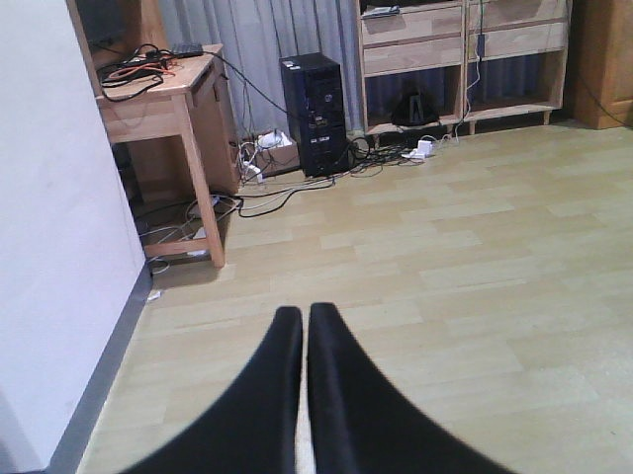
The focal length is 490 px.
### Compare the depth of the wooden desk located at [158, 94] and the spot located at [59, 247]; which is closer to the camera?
The spot located at [59, 247]

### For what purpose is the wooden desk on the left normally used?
A desk is normally used as a work surface for tasks such as writing or using a computer.

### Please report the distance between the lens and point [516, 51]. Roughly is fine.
2.8 meters

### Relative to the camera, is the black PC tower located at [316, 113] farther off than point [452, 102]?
No

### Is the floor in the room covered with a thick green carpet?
No, the floor is a smooth, pale wood-look surface rather than a green carpet.

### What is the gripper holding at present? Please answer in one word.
Nothing

